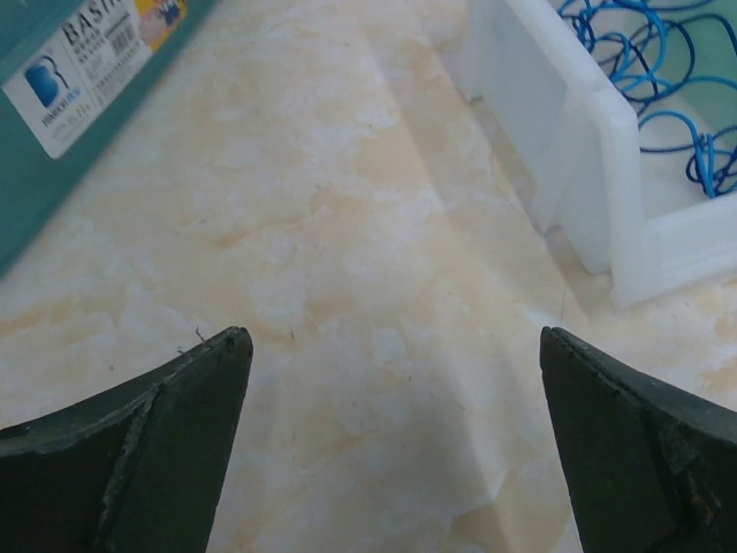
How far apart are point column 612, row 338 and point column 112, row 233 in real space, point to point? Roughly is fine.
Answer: About 232 millimeters apart.
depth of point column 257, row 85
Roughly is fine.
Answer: Around 289 millimeters.
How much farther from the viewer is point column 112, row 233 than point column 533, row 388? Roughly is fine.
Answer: 56 millimeters behind.
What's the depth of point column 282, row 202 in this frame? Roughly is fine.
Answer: 245 millimeters or so.
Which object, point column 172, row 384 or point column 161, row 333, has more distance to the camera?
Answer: Farther: point column 161, row 333
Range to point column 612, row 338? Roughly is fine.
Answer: Looks like 196 millimeters.
